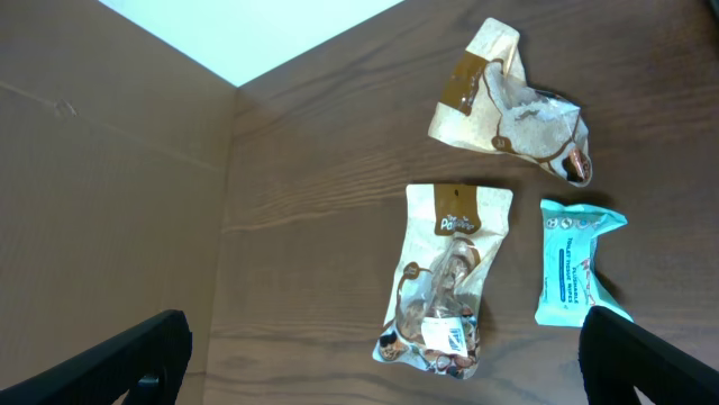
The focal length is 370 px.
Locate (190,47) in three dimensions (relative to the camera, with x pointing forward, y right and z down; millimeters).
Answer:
(712, -338, -304)

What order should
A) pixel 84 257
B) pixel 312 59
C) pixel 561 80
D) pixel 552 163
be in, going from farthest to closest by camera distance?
1. pixel 312 59
2. pixel 84 257
3. pixel 561 80
4. pixel 552 163

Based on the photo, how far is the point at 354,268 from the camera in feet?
1.727

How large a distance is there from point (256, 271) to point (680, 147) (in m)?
0.597

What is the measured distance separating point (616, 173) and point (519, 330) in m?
0.193

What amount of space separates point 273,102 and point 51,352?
0.531 metres

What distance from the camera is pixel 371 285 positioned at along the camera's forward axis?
0.504 meters

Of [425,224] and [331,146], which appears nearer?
[425,224]

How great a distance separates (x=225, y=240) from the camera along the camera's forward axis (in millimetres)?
709

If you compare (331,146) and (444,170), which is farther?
(331,146)

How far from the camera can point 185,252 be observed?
0.662 meters

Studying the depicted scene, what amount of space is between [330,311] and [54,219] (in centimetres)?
41.3

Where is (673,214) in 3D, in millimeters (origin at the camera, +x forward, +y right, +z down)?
(343, 296, 11)

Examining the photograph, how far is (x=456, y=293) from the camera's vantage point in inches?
16.02

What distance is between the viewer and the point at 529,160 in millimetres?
416

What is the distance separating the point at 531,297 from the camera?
1.283 ft

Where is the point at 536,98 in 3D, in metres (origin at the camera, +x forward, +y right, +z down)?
(0.380, 0.182, -0.109)

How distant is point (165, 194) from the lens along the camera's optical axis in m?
0.649

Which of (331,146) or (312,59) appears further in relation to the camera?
(312,59)

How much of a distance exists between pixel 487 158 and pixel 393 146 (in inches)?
5.55

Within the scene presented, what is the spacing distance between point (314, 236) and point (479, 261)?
27.6 cm

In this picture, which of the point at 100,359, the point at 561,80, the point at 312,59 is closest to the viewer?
the point at 100,359

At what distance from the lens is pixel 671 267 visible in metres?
0.334
